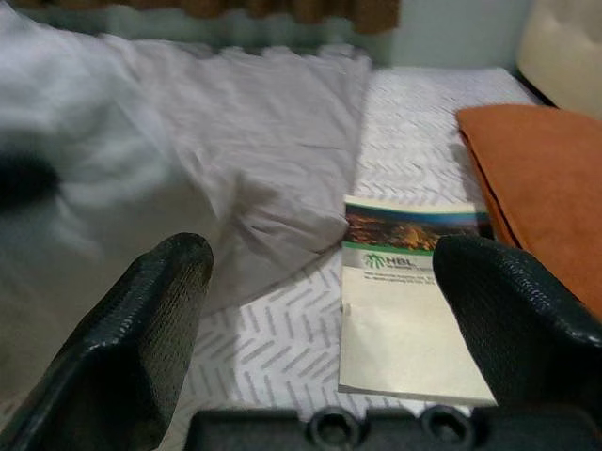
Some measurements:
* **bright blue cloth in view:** NO
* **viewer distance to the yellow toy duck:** Not visible
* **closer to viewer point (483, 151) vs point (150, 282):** Point (150, 282)
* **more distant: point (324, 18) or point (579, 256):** Point (324, 18)
